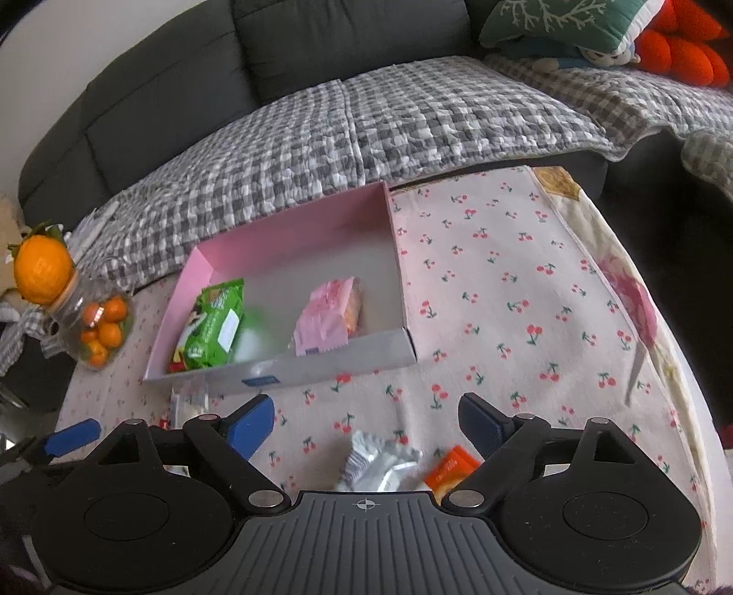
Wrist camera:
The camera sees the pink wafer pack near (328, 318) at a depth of 9.2 in.
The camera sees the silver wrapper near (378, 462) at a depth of 8.2 in.
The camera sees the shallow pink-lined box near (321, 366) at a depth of 9.8 in.
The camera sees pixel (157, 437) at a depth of 3.0 in.
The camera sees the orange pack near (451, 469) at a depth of 7.3 in.
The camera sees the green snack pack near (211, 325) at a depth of 11.3 in.
